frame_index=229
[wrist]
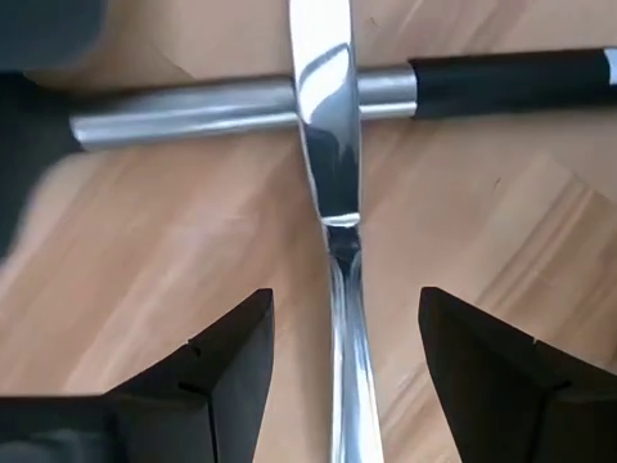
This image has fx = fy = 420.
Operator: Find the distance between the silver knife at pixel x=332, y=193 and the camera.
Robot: 5.2in, roughly.
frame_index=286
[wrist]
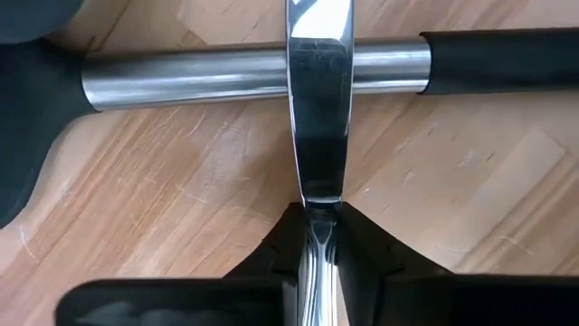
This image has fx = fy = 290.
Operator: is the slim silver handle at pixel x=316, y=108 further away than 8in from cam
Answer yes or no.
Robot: No.
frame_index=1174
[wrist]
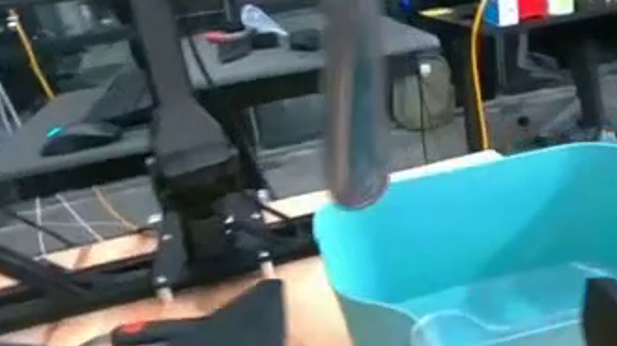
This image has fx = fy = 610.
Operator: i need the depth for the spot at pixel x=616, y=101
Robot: 126.4in.
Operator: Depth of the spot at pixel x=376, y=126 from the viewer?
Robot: Looks like 6.5in.
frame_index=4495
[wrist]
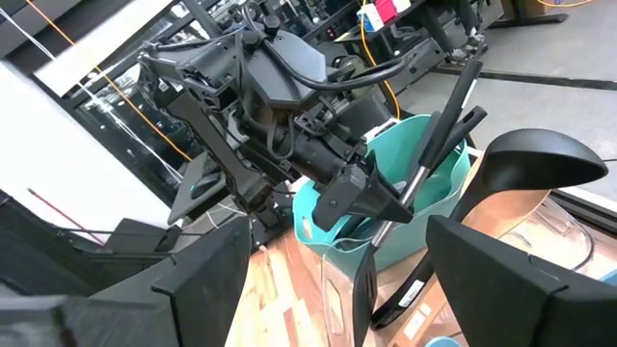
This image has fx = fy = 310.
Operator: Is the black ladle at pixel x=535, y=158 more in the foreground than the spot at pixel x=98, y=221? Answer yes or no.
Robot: Yes.
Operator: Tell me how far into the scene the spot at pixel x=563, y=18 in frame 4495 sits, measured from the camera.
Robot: Somewhere near 97.4in.
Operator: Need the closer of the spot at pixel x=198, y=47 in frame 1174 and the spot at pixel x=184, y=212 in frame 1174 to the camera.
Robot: It looks like the spot at pixel x=184, y=212 in frame 1174 is nearer.
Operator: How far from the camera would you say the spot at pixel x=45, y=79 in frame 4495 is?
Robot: Roughly 115.1in.
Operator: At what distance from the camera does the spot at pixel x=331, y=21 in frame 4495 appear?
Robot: Its depth is about 125.4in.
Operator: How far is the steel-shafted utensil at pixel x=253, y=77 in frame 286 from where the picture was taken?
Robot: 3.4in from the camera.
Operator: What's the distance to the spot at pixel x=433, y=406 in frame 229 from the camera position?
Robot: 6.0in from the camera.
